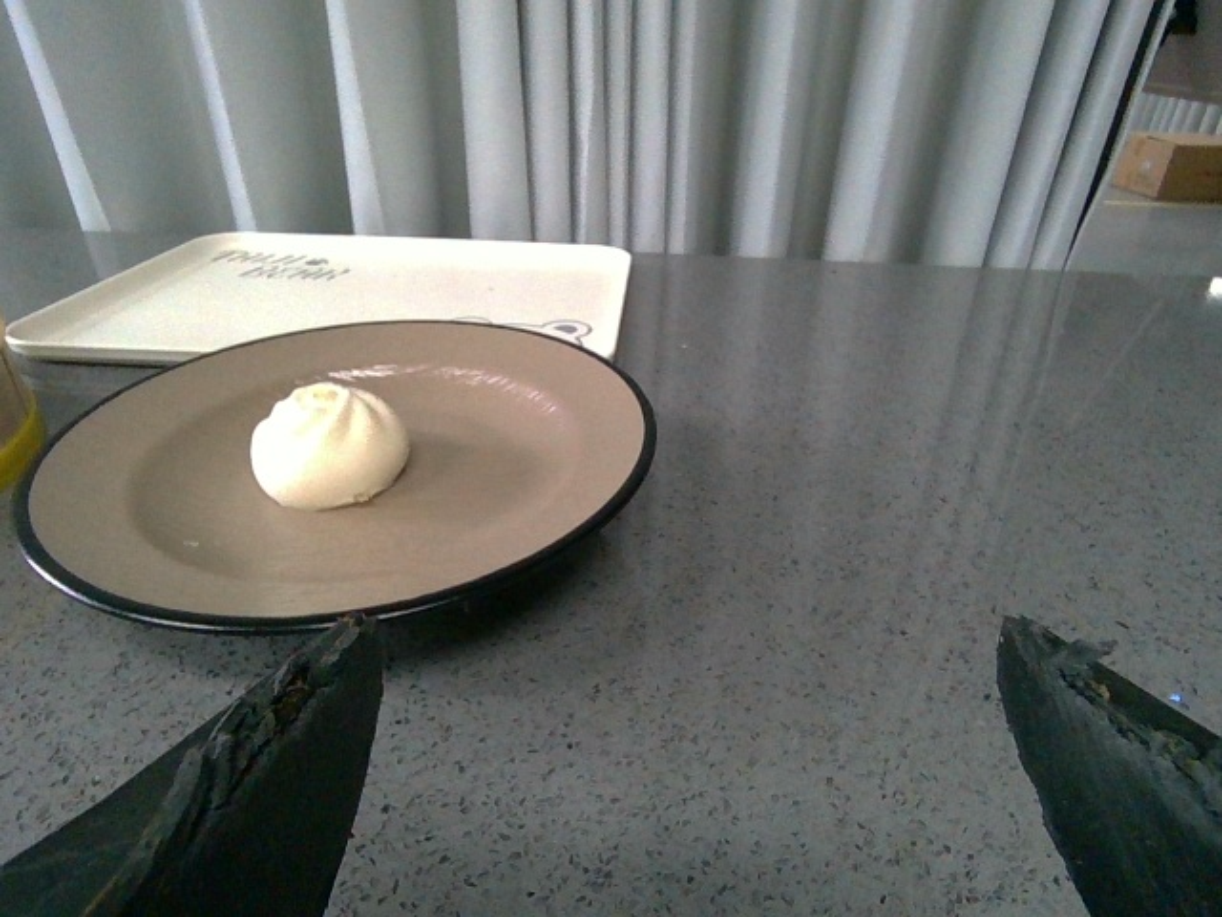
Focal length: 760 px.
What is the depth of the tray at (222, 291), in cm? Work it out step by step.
True size ≈ 40.4 cm
Opposite edges: (59, 301), (624, 291)
Size in pixels = sqrt((624 - 59)^2 + (301 - 291)^2) = 565 px
Distance = focal length * true size / size in pixels = 760 * 40.4 / 565 = 54.3 cm
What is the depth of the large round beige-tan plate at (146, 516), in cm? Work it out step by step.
True size ≈ 20.9 cm
Opposite edges: (17, 525), (653, 425)
Size in pixels = sqrt((653 - 17)^2 + (525 - 425)^2) = 644 px
Distance = focal length * true size / size in pixels = 760 * 20.9 / 644 = 24.7 cm
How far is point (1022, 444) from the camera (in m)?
0.39
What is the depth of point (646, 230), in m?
0.70
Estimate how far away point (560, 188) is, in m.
0.68
